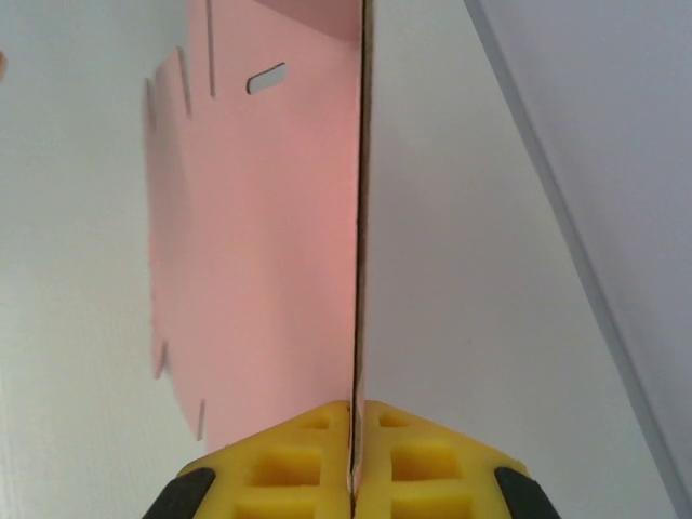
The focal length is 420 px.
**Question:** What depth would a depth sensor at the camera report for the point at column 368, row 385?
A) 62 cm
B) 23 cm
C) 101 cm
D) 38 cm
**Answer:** D) 38 cm

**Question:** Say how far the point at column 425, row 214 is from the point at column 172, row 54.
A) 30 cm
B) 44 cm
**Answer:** A) 30 cm

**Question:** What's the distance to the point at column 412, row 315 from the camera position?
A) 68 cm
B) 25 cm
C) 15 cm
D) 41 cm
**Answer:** D) 41 cm

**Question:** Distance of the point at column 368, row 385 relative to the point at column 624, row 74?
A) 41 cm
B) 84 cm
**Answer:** A) 41 cm

